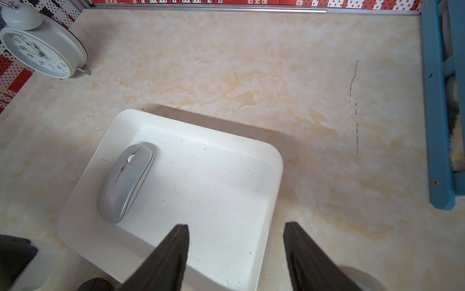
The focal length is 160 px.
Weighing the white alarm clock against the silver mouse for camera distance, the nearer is the silver mouse.
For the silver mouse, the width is 5.3cm.
